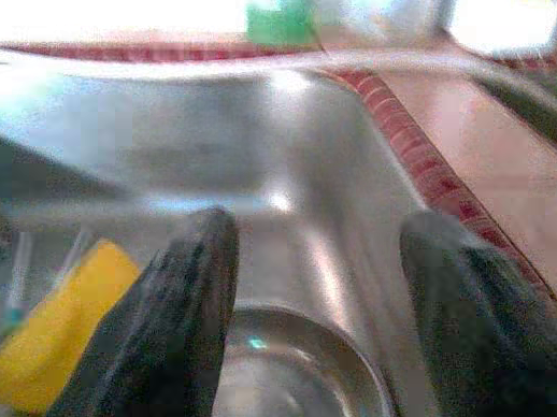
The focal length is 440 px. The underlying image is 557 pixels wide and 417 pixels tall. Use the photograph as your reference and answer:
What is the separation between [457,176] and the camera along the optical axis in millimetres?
223

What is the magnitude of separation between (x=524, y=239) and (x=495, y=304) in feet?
0.449

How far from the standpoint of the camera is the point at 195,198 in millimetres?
391

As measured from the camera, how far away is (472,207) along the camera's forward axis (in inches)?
7.89

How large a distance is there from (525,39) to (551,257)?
26.2cm

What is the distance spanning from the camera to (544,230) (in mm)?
185

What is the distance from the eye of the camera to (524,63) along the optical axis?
0.364m

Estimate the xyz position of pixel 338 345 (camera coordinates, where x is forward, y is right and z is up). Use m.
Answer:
(0.266, 0.037, -0.085)

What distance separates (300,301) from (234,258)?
256 millimetres

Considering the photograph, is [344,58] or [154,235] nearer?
[344,58]

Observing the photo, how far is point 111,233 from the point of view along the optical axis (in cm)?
39.1

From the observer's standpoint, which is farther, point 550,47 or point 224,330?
point 550,47

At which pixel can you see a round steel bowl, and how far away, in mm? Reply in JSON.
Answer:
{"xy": [298, 386], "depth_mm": 268}

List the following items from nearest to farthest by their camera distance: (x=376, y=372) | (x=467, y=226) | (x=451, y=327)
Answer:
(x=451, y=327)
(x=467, y=226)
(x=376, y=372)

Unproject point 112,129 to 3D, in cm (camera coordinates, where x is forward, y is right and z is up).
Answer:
(35.2, -13.4, 6.4)

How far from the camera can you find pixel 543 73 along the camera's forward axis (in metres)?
0.364

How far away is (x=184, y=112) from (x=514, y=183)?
24.2cm

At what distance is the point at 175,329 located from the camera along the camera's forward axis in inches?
2.43
